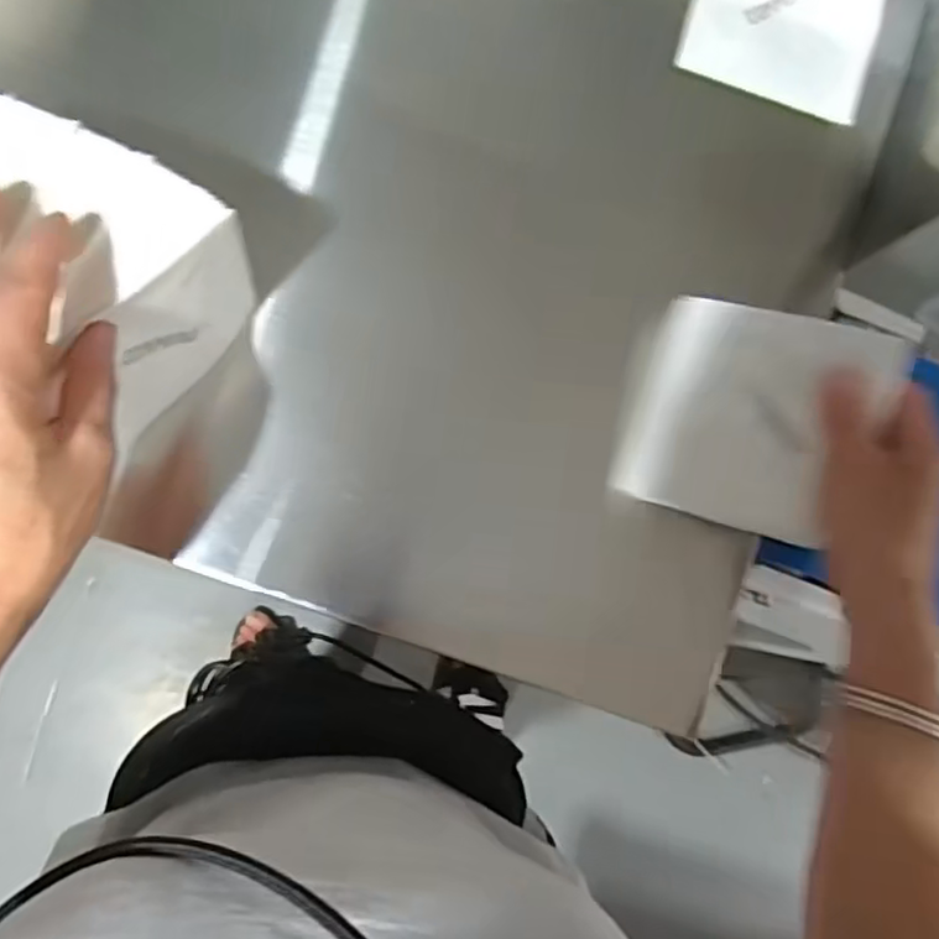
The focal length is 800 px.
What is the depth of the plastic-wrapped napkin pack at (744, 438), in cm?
45.7
